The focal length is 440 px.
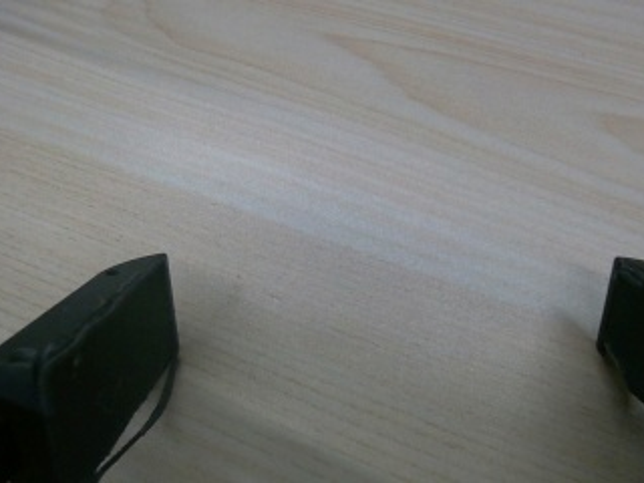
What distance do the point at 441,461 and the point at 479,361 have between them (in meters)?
0.02

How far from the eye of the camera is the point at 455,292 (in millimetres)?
107

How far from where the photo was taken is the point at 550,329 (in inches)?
4.01

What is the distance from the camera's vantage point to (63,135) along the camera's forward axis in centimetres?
13.5

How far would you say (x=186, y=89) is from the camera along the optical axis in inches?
5.59

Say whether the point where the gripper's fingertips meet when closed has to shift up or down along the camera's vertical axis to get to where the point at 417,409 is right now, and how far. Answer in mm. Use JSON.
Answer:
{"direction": "down", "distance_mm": 29}

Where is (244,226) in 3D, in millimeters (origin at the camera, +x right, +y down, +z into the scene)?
(-20, -4, 118)

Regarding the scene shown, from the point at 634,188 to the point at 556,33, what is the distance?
6.5cm

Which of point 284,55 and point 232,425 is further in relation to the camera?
point 284,55

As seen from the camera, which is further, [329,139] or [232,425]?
[329,139]

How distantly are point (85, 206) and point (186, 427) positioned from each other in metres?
0.07

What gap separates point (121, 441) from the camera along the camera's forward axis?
0.10m

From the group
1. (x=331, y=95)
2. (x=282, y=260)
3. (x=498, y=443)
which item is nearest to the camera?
(x=498, y=443)

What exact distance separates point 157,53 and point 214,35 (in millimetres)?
20

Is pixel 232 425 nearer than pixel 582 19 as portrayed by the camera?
Yes

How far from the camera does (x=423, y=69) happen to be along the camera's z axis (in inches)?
5.60

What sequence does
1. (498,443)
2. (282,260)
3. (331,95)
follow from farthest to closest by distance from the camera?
(331,95) > (282,260) > (498,443)

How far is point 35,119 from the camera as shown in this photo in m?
0.14

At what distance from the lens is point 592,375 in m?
0.10

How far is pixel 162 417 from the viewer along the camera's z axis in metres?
0.10

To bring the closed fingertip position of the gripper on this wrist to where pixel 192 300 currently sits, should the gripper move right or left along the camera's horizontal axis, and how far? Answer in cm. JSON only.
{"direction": "left", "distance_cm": 4.7}

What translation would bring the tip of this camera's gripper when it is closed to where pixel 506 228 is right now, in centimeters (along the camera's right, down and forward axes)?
(3.4, -1.2, 0.3)

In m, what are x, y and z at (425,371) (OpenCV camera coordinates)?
(0.024, 0.030, 0.099)

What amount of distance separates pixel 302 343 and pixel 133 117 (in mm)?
88

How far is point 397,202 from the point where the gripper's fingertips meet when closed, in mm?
22

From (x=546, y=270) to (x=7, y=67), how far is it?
0.587 feet

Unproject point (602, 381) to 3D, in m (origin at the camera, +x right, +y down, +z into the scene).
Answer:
(0.064, 0.032, 0.096)
